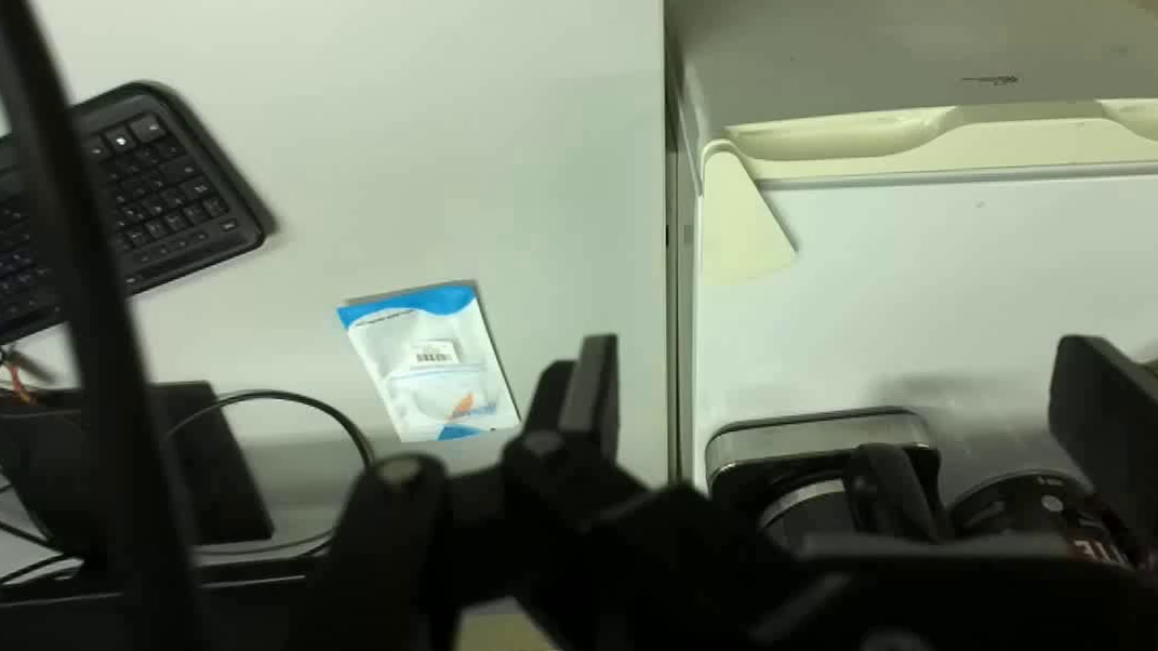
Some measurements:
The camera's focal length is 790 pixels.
the blue-white packet how wide
14.1 cm
which one closer to camera, the adjoining white desk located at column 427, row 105 or the blue-white packet?
the adjoining white desk
